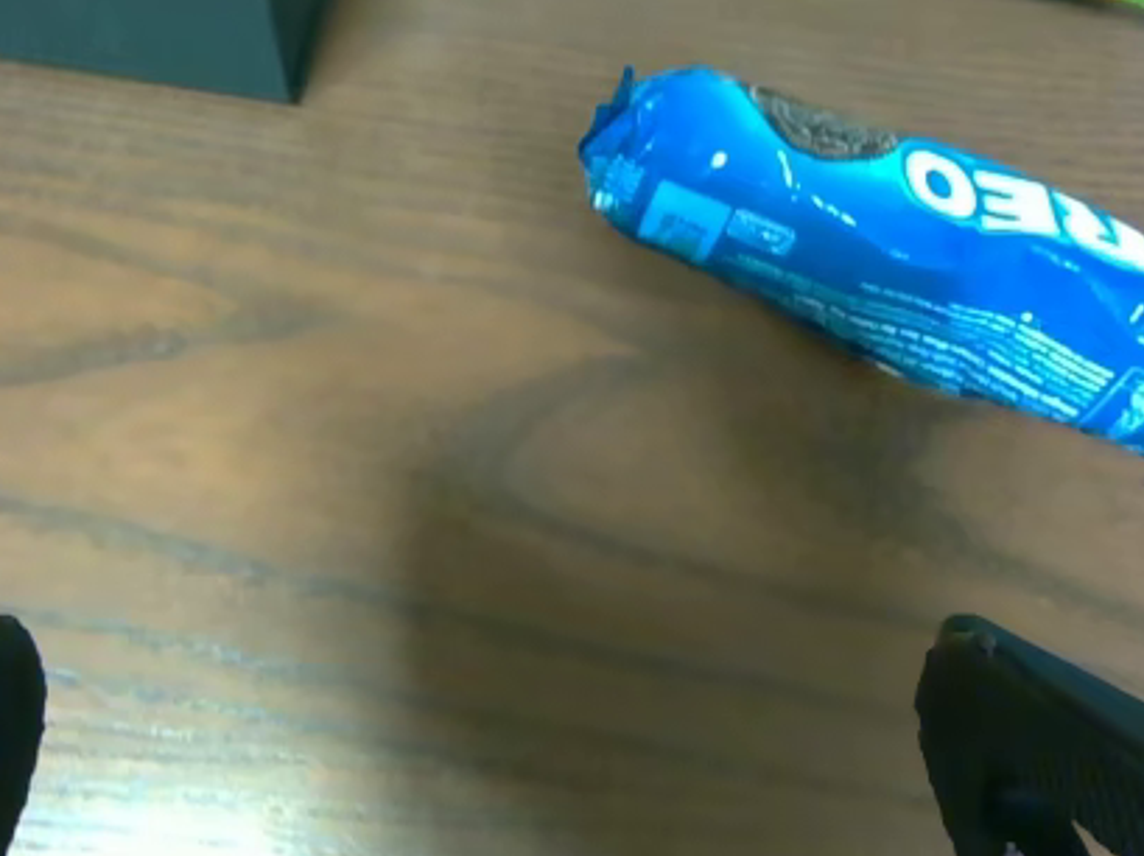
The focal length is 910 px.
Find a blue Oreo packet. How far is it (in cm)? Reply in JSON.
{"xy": [927, 253], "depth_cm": 19.2}
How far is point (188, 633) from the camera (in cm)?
19.4
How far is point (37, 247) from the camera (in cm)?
22.5
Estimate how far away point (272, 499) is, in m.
0.205
